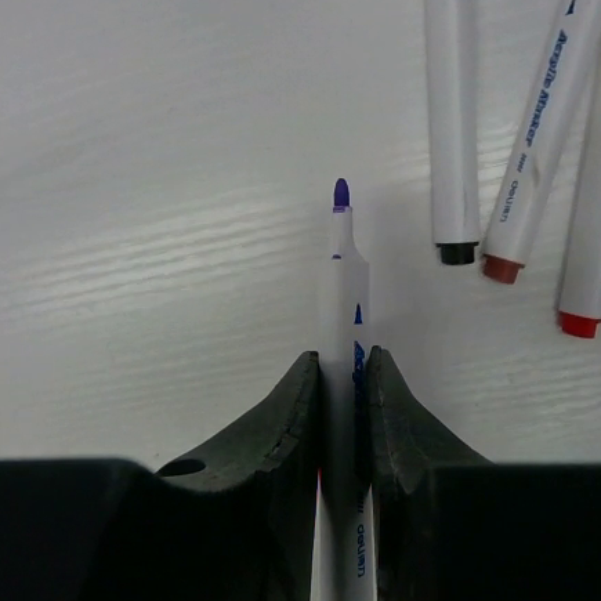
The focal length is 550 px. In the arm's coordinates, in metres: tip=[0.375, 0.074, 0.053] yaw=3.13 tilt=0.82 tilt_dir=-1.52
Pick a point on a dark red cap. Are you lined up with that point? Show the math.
Dark red cap: at (576, 325)
Where the gripper would land if lowered vertically: (346, 364)
Gap right in the picture ≈ 0.068 m
Gap up in the picture ≈ 0.009 m
Picture right, in the arm's axes = (cos(yaw), sin(yaw)) = (cos(3.13), sin(3.13)) = (-1.000, 0.012)
Picture up, in the arm's axes = (-sin(yaw), cos(yaw)) = (-0.012, -1.000)
Move = gap right × picture right + gap up × picture up = 0.068 × (-1.000, 0.012) + 0.009 × (-0.012, -1.000) = (-0.068, -0.008) m
New position = tip + move = (0.375, 0.074) + (-0.068, -0.008) = (0.307, 0.066) m
Distance to move = √((-0.068)² + (-0.008)²) = 0.068 m
Lined up (within 0.02 m)? 0.068 ≥ 0.02, so no
